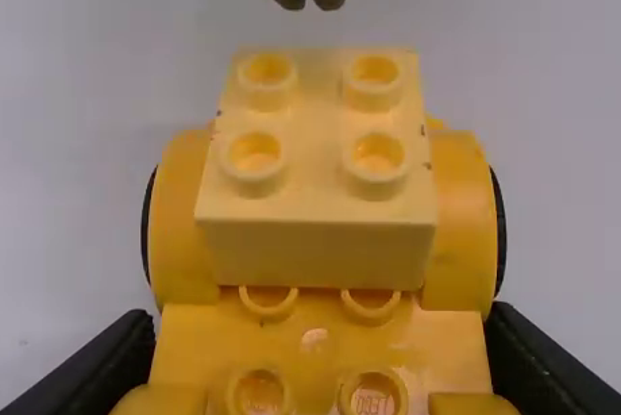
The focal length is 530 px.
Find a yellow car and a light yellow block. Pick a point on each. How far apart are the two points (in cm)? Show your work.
Yellow car: pixel (315, 356), depth ≈ 7.7 cm
Light yellow block: pixel (317, 253), depth ≈ 7.4 cm
Offset in the image plane ≈ 1.6 cm
Depth offset = 7.7 - 7.4 = 0.3 cm
Distance = √(offset in the image plane² + depth offset²) = √(1.6² + 0.3²) = 1.6 cm
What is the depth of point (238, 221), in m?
0.070
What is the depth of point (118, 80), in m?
0.141
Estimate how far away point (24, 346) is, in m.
0.102
